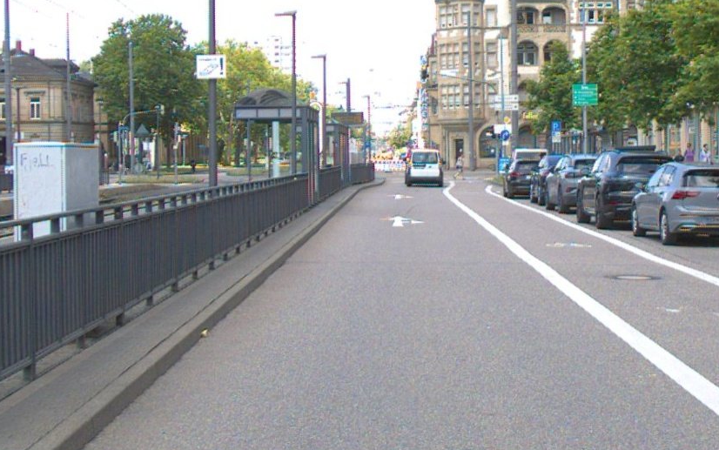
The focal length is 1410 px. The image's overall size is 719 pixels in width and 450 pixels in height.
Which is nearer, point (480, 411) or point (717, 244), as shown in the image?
point (480, 411)

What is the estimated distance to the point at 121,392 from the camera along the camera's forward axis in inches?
341

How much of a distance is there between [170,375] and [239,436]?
88.5 inches

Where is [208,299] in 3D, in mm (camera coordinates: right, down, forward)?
(-1487, 699, 14105)

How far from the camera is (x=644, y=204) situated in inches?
1072

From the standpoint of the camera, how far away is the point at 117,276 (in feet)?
37.4

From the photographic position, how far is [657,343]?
462 inches

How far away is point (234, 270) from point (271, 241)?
5.68 m

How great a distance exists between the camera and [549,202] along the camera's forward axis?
135 feet

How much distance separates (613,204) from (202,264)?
1512 cm

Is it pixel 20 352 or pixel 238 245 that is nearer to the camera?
pixel 20 352

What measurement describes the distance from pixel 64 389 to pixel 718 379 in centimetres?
449

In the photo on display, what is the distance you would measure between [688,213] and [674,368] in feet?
48.5

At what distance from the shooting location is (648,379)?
388 inches

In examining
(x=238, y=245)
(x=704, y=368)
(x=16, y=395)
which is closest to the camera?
(x=16, y=395)

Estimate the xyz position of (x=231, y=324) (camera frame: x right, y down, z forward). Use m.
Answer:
(-1.15, 0.86, 12.98)

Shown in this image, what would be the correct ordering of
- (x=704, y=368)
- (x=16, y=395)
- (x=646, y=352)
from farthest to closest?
(x=646, y=352) → (x=704, y=368) → (x=16, y=395)

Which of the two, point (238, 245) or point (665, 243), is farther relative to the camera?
point (665, 243)

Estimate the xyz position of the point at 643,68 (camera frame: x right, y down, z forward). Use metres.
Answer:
(10.16, -5.33, 49.55)

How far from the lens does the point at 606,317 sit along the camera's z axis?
13.7 meters

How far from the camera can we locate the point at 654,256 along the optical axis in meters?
22.5

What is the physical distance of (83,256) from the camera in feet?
33.5

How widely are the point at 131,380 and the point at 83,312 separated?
54.4 inches
